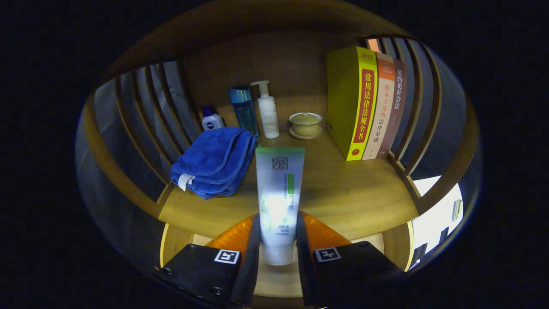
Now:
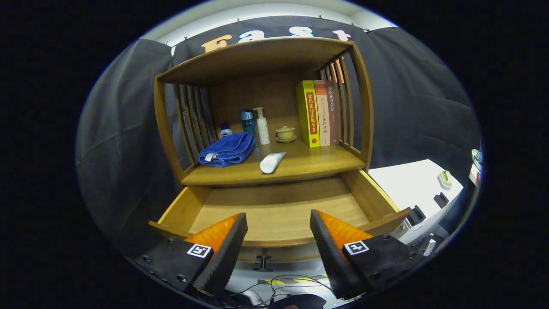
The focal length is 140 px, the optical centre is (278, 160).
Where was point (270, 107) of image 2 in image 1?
[281, 78]
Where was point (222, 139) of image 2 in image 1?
[200, 144]
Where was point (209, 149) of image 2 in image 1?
[182, 165]
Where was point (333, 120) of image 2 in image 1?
[389, 125]
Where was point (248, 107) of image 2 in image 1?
[244, 80]
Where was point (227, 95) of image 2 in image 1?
[211, 64]
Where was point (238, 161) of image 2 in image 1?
[228, 193]
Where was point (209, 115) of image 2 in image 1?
[187, 95]
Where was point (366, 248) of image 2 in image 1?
on the gripper
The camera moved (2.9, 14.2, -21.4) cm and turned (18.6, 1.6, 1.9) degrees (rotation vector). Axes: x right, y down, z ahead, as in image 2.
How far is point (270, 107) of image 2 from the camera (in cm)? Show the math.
In image 1: (281, 78)
Lens distortion: too large to triangulate
Estimated depth ~ 60.2 cm
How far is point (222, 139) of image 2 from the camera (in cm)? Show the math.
In image 1: (200, 144)
Lens distortion: too large to triangulate
Estimated depth ~ 47.0 cm
